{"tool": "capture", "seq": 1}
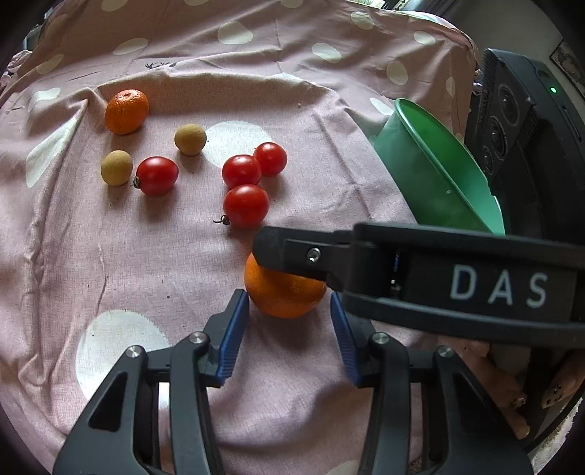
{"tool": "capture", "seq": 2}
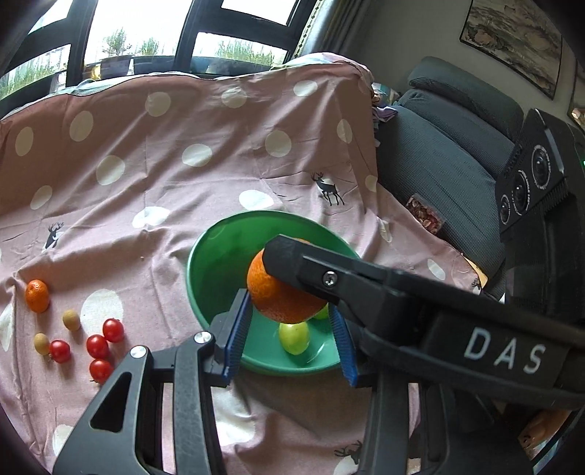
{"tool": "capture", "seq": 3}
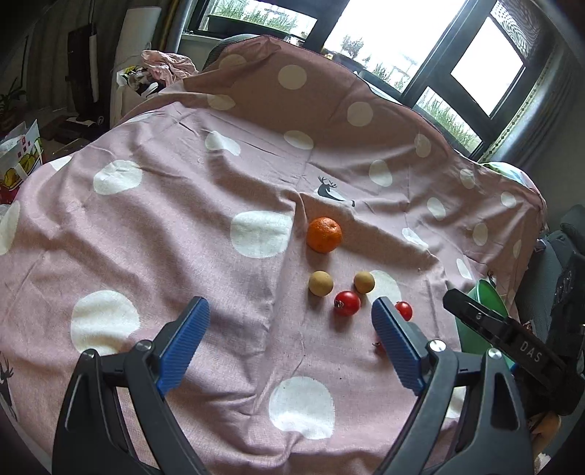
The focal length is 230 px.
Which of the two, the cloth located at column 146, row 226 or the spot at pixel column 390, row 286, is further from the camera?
The spot at pixel column 390, row 286.
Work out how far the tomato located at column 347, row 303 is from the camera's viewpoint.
8.8 inches.
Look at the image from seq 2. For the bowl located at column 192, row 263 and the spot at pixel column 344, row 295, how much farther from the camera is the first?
5.3 inches.
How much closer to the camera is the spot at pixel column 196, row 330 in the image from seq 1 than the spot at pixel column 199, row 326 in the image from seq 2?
3.5 inches.
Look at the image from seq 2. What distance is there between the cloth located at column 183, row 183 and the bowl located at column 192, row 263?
10.6 inches.
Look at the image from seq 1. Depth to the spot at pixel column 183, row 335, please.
4.2 inches.
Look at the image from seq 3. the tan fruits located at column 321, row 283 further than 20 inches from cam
No.
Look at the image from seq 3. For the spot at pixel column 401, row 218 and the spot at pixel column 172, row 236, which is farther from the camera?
The spot at pixel column 401, row 218.
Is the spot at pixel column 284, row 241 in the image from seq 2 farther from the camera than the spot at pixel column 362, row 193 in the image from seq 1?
No.
